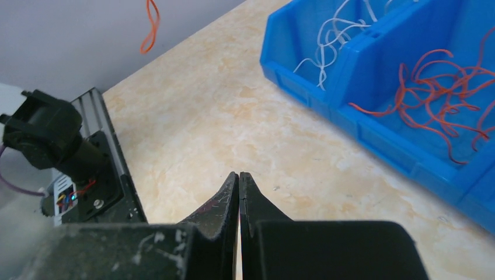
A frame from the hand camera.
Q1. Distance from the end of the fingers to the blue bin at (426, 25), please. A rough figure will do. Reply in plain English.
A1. The blue bin at (426, 25) is 30 cm away.

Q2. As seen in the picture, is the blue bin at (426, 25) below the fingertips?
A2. No.

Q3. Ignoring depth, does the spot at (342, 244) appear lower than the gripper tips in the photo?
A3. Yes.

